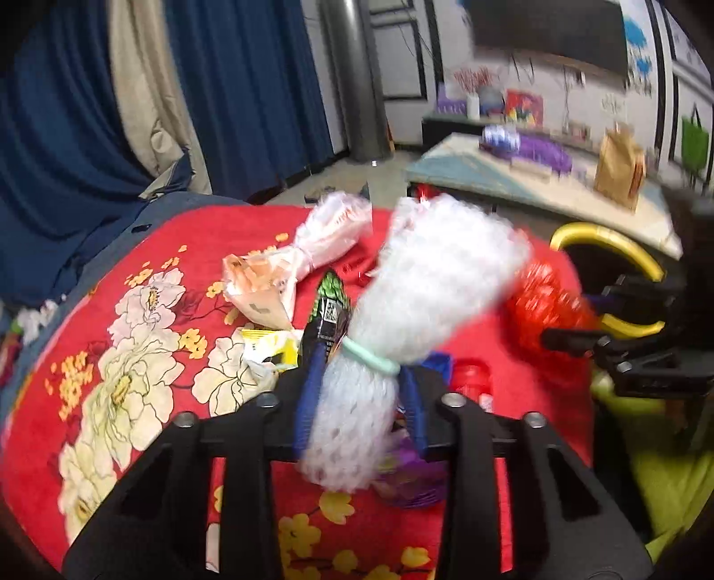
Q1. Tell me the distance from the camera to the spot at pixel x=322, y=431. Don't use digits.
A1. Ninety-one millimetres.

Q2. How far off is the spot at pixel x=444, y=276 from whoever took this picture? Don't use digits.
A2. Ninety-five millimetres.

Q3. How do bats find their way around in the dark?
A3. Most bats use echolocation, making high-pitched calls and listening for the echoes.

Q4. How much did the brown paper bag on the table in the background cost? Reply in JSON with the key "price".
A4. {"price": "can't tell from the photo"}

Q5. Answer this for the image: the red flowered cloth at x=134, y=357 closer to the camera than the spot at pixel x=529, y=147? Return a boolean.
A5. True

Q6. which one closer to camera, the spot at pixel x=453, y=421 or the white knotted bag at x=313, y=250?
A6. The spot at pixel x=453, y=421.

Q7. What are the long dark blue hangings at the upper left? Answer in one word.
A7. Curtains

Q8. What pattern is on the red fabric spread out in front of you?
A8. It has a floral pattern with large pale blossoms and smaller yellow flowers.

